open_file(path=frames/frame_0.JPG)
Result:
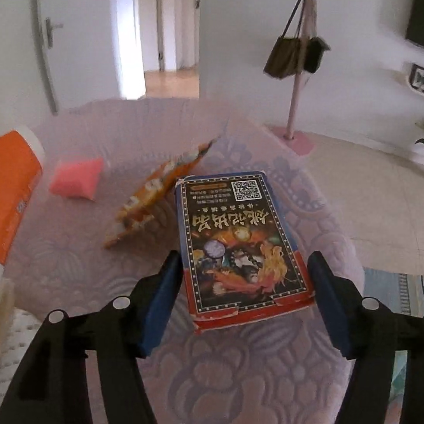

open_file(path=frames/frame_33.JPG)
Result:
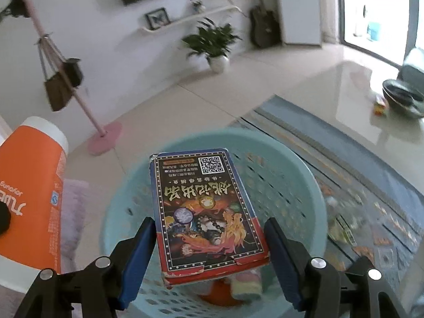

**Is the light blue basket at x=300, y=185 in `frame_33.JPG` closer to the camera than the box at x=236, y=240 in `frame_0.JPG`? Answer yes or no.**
No.

